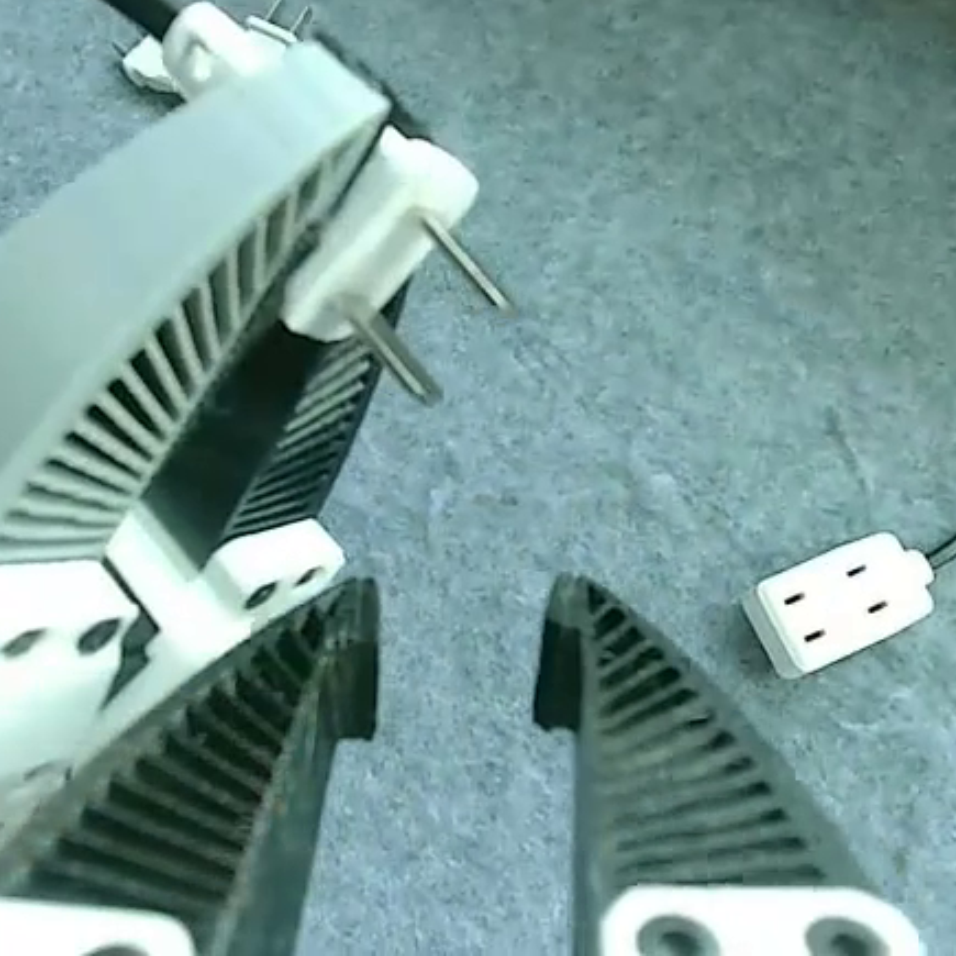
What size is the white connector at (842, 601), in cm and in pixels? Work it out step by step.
Actual size: about 5.9 cm
Edge pixels: (758, 639), (928, 563)
Apparent size = sqrt((928 - 758)^2 + (639 - 563)^2) = 186 px
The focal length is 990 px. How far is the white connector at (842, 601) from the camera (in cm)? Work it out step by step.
Distance = focal length * actual size / apparent size = 990 * 5.9 / 186 = 31.4 cm
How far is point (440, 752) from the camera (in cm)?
31.1
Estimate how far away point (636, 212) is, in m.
0.37
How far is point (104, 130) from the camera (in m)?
0.39
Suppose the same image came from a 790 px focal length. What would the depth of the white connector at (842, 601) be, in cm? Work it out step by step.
Distance = focal length * actual size / apparent size = 790 * 5.9 / 186 = 25.1 cm
